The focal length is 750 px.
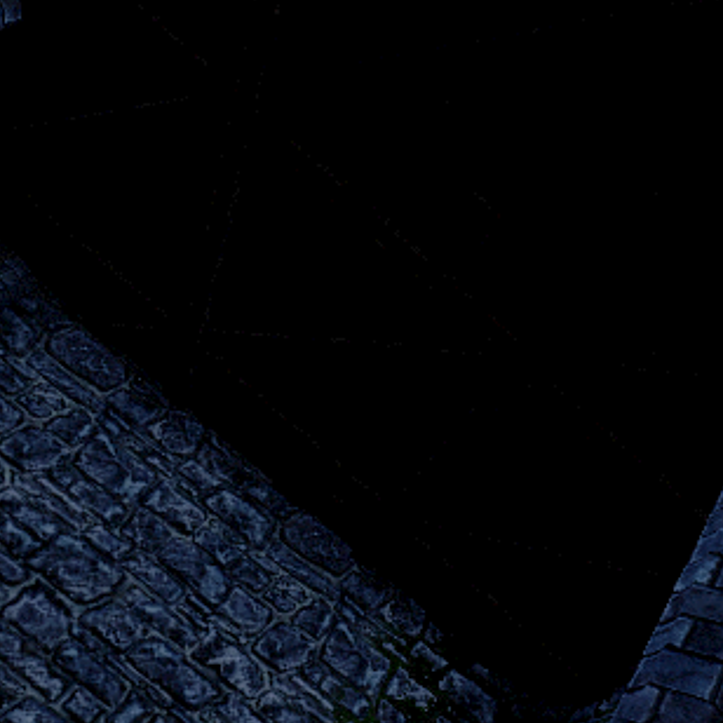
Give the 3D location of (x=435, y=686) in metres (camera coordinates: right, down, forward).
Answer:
(0.88, 3.92, 8.39)

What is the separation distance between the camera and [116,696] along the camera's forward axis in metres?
7.35

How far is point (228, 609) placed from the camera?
27.0ft

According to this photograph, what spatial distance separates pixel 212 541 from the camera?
864 centimetres

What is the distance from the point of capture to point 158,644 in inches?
306

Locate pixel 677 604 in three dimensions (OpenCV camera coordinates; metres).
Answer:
(1.36, 1.05, 2.98)

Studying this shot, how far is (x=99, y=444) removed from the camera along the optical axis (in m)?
8.92

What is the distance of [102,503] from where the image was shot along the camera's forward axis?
335 inches

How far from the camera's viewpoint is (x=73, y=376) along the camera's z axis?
9.34 meters

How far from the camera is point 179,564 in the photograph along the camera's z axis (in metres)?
8.36

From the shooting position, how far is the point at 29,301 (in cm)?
974

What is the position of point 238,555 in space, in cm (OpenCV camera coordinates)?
(-142, 231, 863)
